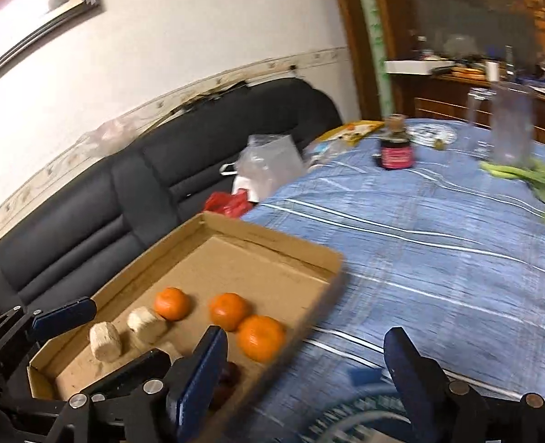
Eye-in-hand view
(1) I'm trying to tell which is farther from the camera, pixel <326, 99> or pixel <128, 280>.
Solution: pixel <326, 99>
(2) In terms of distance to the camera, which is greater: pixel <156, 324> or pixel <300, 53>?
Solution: pixel <300, 53>
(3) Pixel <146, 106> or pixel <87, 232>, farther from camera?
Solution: pixel <146, 106>
